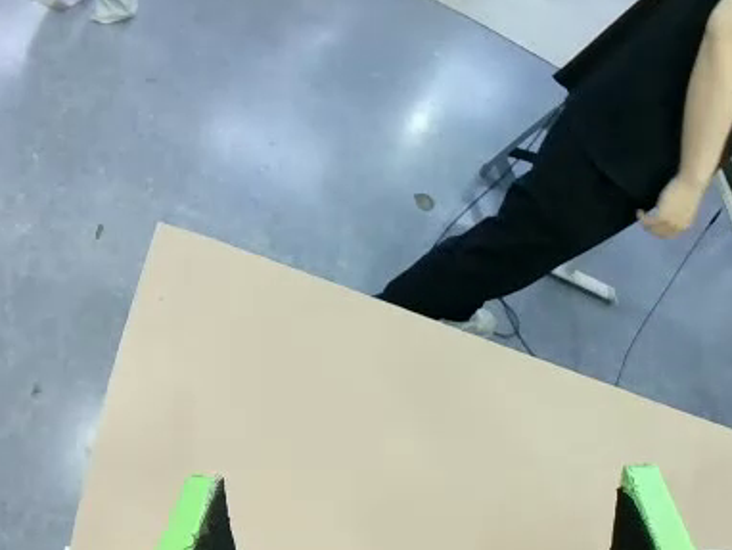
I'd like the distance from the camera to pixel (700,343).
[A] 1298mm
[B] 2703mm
B
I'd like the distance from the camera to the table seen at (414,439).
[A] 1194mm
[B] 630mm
B
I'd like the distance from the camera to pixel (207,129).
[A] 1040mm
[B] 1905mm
B
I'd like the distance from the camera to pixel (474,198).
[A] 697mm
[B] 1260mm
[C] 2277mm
C
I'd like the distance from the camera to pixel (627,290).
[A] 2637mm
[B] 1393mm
A
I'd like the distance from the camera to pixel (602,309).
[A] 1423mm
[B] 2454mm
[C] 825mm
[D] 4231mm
B
